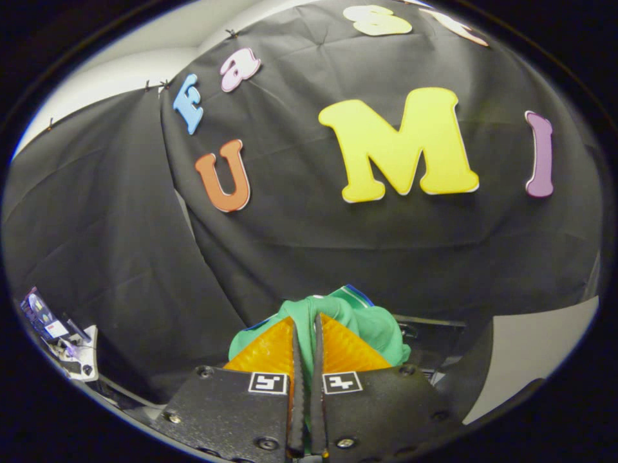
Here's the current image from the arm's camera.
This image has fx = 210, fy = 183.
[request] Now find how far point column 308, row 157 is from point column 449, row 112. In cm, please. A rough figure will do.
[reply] About 43 centimetres, straight-line.
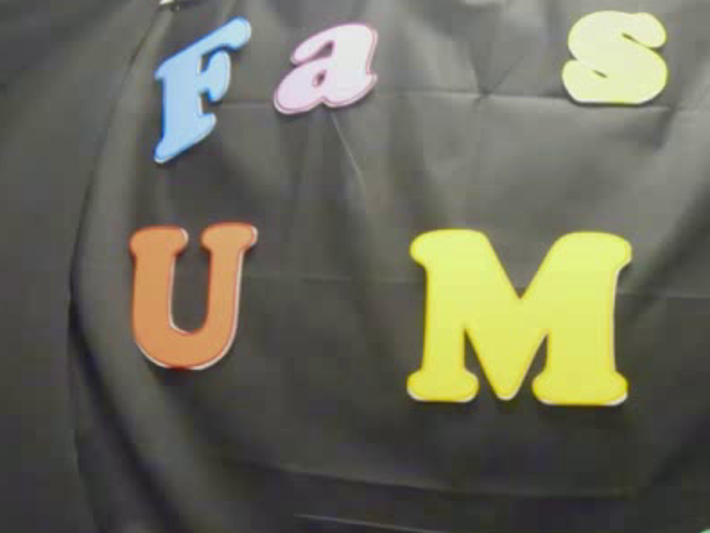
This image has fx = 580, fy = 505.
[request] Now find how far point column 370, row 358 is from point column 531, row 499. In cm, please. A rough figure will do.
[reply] About 39 centimetres, straight-line.
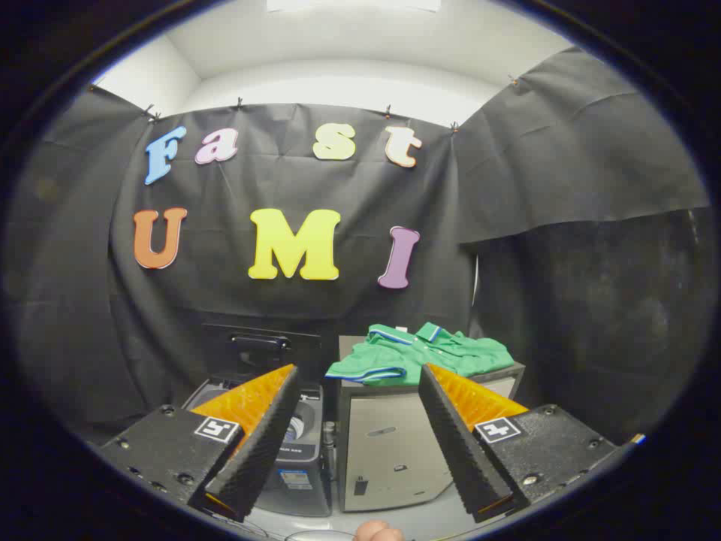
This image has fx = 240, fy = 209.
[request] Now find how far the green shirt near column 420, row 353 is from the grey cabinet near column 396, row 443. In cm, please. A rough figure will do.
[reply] About 26 centimetres, straight-line.
